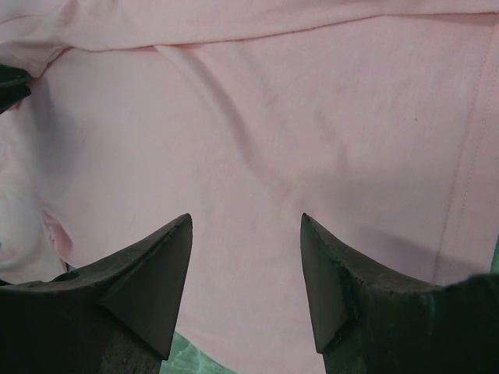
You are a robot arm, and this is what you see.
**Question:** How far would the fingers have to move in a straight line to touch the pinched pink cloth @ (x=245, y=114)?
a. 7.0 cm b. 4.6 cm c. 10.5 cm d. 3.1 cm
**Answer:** c. 10.5 cm

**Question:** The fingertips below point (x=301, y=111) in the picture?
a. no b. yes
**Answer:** b. yes

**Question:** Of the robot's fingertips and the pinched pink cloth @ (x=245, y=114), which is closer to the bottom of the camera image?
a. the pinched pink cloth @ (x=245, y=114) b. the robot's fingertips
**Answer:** b. the robot's fingertips

